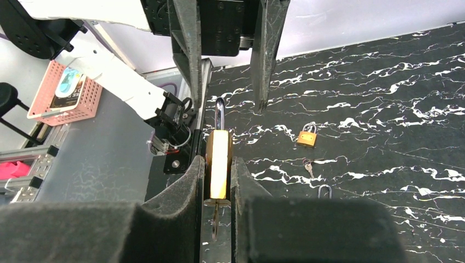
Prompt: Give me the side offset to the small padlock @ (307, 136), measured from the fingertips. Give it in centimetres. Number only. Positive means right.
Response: 17.7

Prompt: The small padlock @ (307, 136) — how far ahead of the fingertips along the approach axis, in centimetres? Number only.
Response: 25.0

